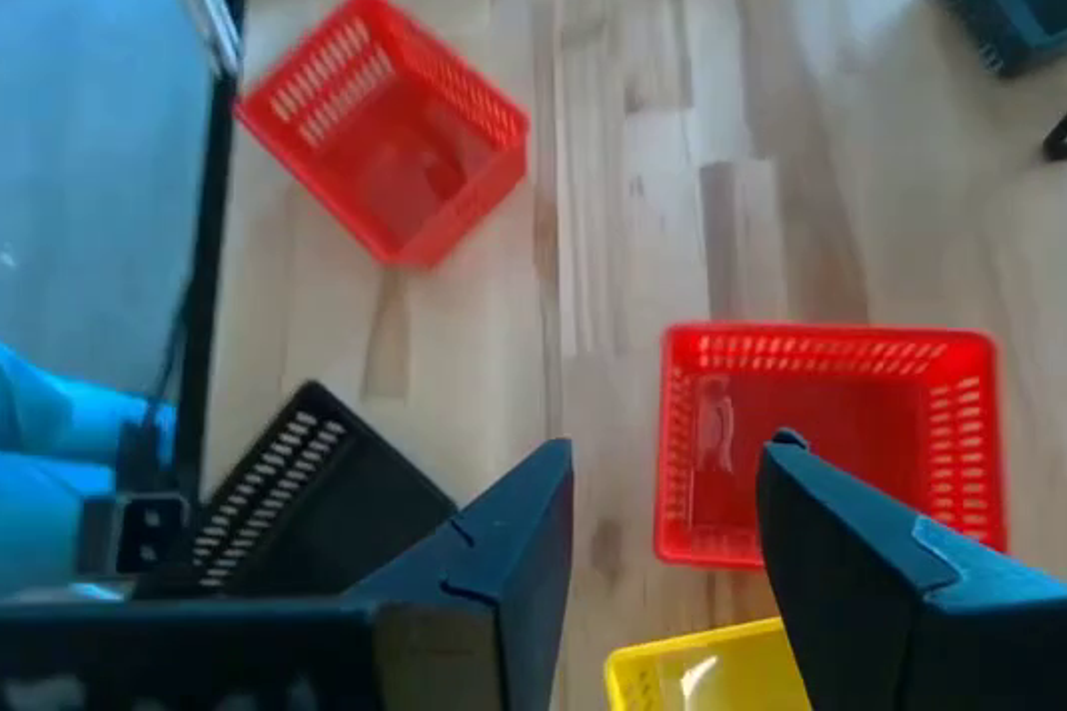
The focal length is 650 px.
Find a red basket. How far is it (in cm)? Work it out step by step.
Location: (380, 118)
Opposite edges: (306, 41), (481, 216)
Size in pixels = sqrt((481 - 306)**2 + (216 - 41)**2) = 247 px
Actual size ~ 15.3 cm
Depth = focal length * actual size / size in pixels = 650 * 15.3 / 247 = 40.3 cm
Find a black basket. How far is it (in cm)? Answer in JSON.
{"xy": [322, 508], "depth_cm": 37.6}
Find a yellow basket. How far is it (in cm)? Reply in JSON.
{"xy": [722, 670], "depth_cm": 32.9}
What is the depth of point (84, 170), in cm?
105.6
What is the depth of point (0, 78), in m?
1.124
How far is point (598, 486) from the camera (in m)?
0.359
